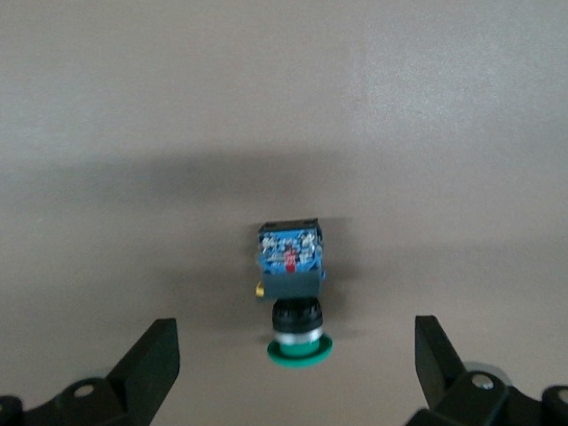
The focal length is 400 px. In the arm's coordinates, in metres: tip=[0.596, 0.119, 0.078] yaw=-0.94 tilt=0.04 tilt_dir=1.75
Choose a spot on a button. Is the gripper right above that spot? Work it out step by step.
Button: at (292, 285)
Where the gripper would land: (306, 279)
Offset right in the picture ~ -0.008 m
Offset up in the picture ~ -0.004 m
Picture right, in the arm's axes = (cos(yaw), sin(yaw)) = (cos(-0.94), sin(-0.94)) = (0.590, -0.808)
Picture up, in the arm's axes = (-sin(yaw), cos(yaw)) = (0.808, 0.590)
Move = offset right * picture right + offset up * picture up = -0.008 * (0.590, -0.808) + (-0.004) * (0.808, 0.590) = (-0.008, 0.004) m
Goal = tip + move = (0.596, 0.119) + (-0.008, 0.004) = (0.588, 0.123) m
Length of the move = sqrt((-0.008)**2 + 0.004**2) = 0.009 m
Lined up (within 0.02 m)? 0.009 < 0.02, so yes
